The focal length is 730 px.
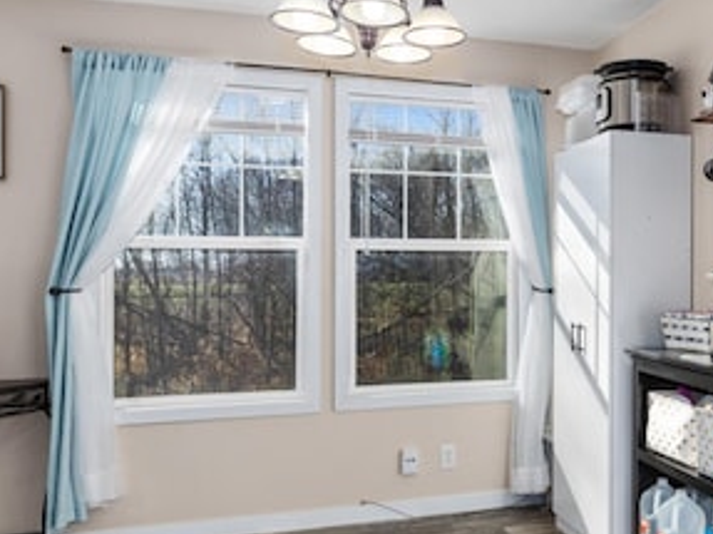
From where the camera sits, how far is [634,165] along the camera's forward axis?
9.52 ft

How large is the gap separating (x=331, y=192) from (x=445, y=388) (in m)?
1.16

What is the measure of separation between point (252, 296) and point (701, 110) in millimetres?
2265

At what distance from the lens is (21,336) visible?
357 cm

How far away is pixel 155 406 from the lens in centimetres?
365

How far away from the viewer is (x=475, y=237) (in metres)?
3.86

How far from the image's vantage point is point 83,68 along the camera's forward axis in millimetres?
3550

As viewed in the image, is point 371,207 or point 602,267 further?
point 371,207

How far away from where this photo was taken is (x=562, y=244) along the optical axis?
3.32 m

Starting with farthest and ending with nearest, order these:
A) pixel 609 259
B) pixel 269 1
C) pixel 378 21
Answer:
pixel 269 1 > pixel 609 259 > pixel 378 21

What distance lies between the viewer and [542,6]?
10.8 feet

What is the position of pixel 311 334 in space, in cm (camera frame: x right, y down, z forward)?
(-19, 33, 371)

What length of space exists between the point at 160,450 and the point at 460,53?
8.00 ft

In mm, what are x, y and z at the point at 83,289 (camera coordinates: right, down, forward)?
(-1146, 104, 3516)

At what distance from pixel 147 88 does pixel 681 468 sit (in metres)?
2.81

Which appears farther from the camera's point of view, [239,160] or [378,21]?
[239,160]

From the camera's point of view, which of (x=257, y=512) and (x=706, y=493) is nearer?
(x=706, y=493)

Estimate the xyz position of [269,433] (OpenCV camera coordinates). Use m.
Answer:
(-0.39, 0.81, 3.68)

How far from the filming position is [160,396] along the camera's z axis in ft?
12.2

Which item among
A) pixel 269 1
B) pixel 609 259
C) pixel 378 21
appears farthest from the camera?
pixel 269 1

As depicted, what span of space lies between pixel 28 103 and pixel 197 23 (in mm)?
804

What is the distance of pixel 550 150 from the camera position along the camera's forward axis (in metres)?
3.80

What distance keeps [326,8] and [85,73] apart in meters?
1.88
